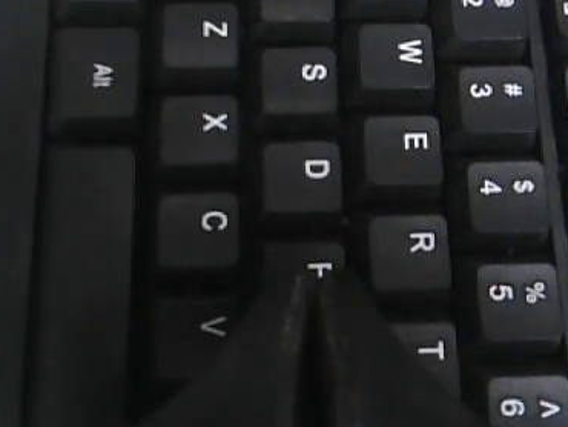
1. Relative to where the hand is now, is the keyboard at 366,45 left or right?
Right.
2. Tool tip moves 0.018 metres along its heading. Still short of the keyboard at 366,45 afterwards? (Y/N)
Y.
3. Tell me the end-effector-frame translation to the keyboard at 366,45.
Right: 0.011 metres, up: 0.042 metres, forward: 0.044 metres.
